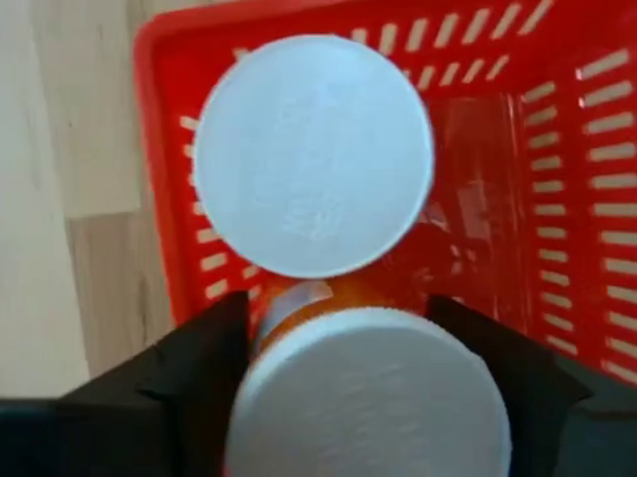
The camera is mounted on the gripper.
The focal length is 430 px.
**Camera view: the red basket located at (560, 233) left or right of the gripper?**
right

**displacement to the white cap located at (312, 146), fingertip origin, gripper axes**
9 millimeters left; 45 millimeters up; 18 millimeters back

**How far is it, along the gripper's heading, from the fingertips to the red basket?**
about 29 millimeters

